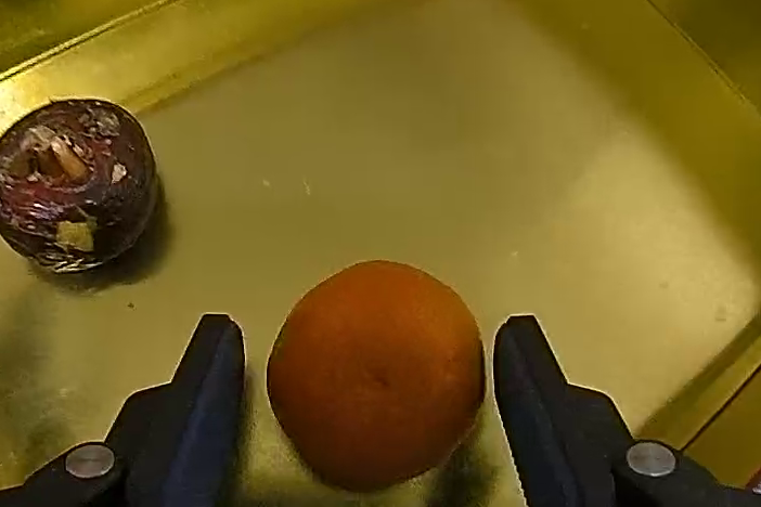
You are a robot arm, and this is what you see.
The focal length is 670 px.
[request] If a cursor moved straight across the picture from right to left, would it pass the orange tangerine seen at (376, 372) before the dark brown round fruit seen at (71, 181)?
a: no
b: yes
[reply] b
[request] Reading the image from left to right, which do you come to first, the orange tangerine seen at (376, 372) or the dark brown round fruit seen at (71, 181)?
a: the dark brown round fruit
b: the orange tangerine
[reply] a
